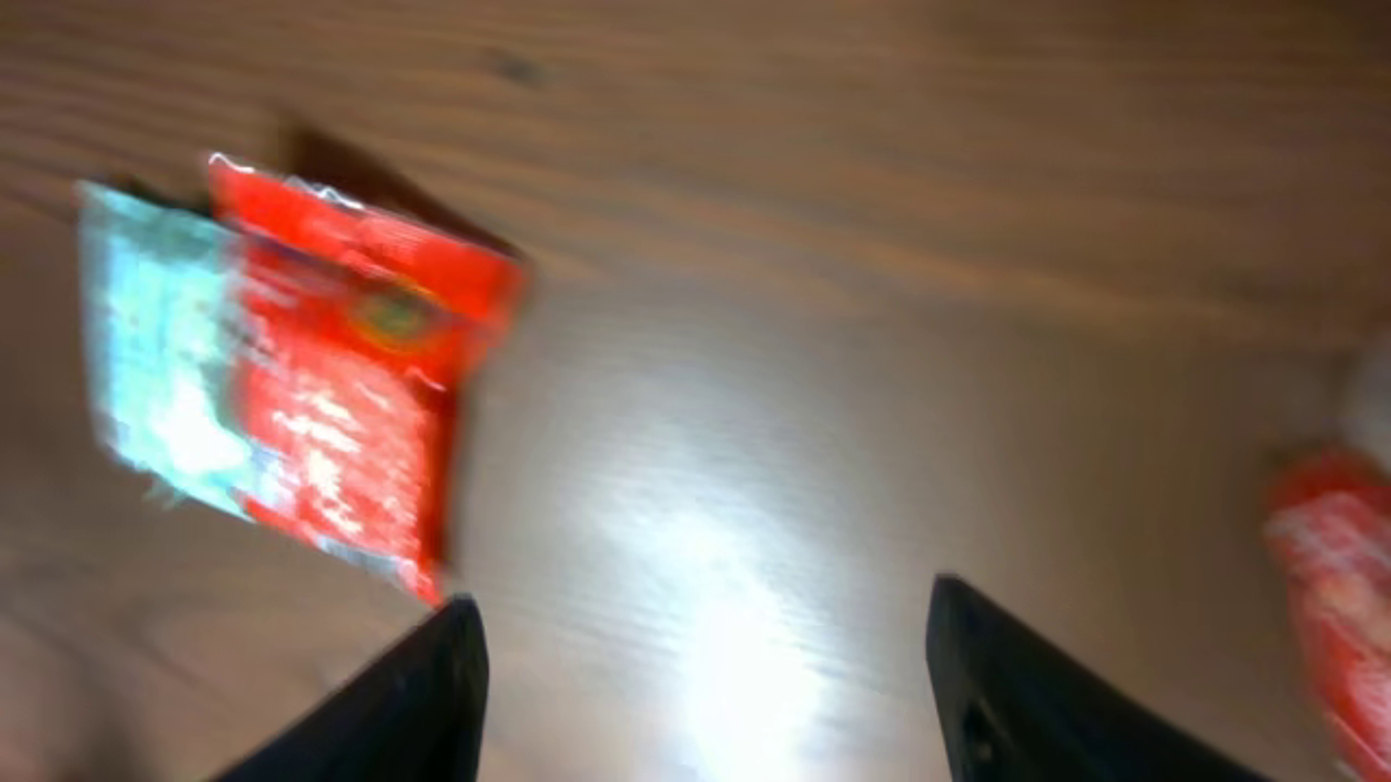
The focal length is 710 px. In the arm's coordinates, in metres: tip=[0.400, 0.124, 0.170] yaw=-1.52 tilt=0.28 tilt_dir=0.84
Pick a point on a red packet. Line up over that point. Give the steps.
Red packet: at (379, 300)
Going straight down, the gripper lands at: (788, 375)
Offset right in the image: about -0.151 m
Offset up in the image: about 0.027 m
Image right, in the arm's axes = (cos(yaw), sin(yaw)) = (cos(-1.52), sin(-1.52)) = (0.051, -0.999)
Image up, in the arm's axes = (-sin(yaw), cos(yaw)) = (0.999, 0.051)
Move = offset right * image right + offset up * image up = -0.151 * (0.051, -0.999) + 0.027 * (0.999, 0.051) = (0.019, 0.152) m
Target = tip + move = (0.400, 0.124) + (0.019, 0.152) = (0.419, 0.276) m
Length of the move = sqrt(0.019^2 + 0.152^2) = 0.153 m
Lined up to begin with (within 0.02 m)? 0.153 >= 0.02, so no
